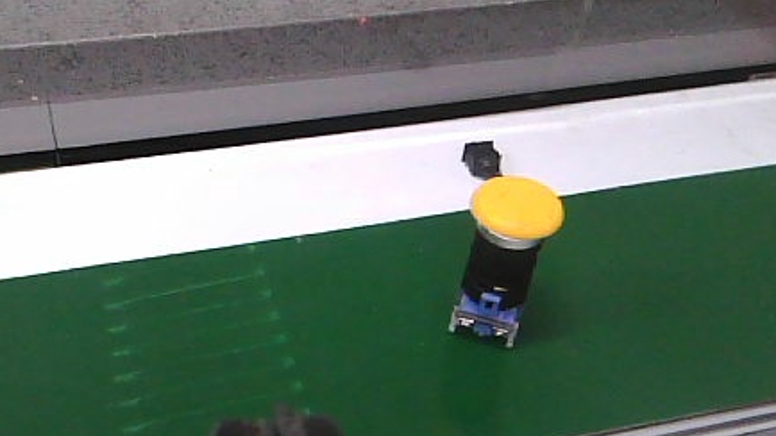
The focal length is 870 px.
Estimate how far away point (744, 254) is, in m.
0.447
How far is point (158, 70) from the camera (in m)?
0.570
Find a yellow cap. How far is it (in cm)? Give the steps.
Pixel: (519, 208)
Opposite edges: (472, 208), (562, 208)
Apparent size = 562 − 472 = 90 px
Real size ≈ 3.6 cm
Distance = focal length × real size ÷ apparent size = 870 × 3.6 ÷ 90 = 34.8 cm
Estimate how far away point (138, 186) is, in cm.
60.0
